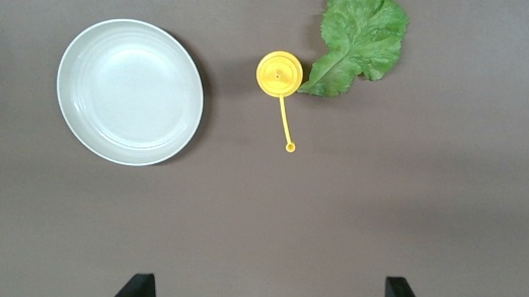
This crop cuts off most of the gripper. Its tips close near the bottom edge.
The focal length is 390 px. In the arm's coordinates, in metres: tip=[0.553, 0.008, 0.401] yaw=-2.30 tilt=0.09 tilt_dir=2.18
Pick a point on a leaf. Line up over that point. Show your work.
Leaf: at (363, 21)
Going straight down, the gripper lands at: (294, 128)
Offset right in the picture ~ 0.093 m
Offset up in the picture ~ 0.143 m
Picture right, in the arm's axes = (cos(yaw), sin(yaw)) = (cos(-2.30), sin(-2.30)) = (-0.666, -0.746)
Picture up, in the arm's axes = (-sin(yaw), cos(yaw)) = (0.746, -0.666)
Move = offset right * picture right + offset up * picture up = 0.093 * (-0.666, -0.746) + 0.143 * (0.746, -0.666) = (0.045, -0.165) m
Target = tip + move = (0.553, 0.008) + (0.045, -0.165) = (0.598, -0.157) m
Distance to move = sqrt(0.045**2 + (-0.165)**2) = 0.171 m
Lined up already (within 0.02 m)? 0.171 >= 0.02, so no
